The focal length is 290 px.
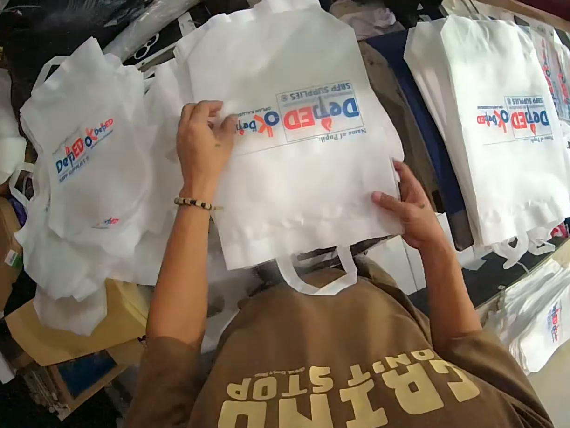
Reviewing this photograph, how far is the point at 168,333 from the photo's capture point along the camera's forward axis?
34.3cm

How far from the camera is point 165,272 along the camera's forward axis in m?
0.363

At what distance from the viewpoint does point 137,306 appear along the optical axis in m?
0.537

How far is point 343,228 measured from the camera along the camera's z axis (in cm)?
45.2

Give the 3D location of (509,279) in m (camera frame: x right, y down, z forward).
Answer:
(0.977, 0.286, 0.944)

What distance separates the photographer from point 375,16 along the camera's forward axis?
50.5cm

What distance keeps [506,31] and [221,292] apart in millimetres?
842

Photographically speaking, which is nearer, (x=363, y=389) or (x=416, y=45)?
(x=363, y=389)

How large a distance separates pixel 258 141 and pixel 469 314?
1.418 ft

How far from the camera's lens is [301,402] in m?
0.213

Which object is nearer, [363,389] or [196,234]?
[363,389]

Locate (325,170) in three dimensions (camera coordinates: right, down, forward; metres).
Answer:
(0.064, -0.068, 0.443)

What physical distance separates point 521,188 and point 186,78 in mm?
637

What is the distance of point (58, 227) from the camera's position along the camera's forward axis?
19.57 inches

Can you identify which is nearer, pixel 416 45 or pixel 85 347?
pixel 416 45

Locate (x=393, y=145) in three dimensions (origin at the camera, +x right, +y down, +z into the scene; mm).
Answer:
(182, -116, 450)

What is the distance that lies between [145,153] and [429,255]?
0.549 meters

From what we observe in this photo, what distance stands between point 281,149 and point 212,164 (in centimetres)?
11.8

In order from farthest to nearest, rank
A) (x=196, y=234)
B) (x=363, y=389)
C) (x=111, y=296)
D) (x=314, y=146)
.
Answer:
(x=111, y=296) > (x=314, y=146) > (x=196, y=234) > (x=363, y=389)

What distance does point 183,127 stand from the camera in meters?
0.375

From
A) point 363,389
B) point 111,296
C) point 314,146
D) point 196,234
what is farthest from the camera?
point 111,296

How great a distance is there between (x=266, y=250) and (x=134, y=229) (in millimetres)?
268

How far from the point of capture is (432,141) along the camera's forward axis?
1.457 feet
